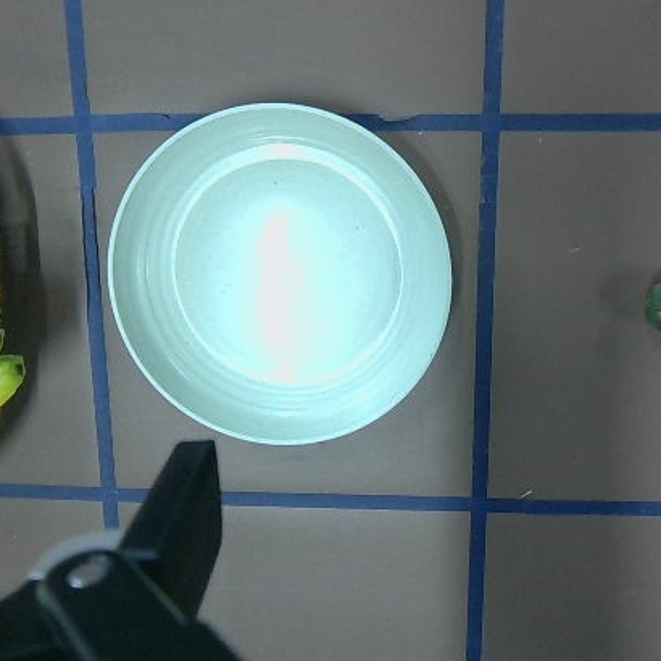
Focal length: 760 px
Across, is the plate bigger than 0.1 metres?
[1] No [2] Yes

2

Depth of the plate from the viewer?
[1] 0.442 metres [2] 0.685 metres

1

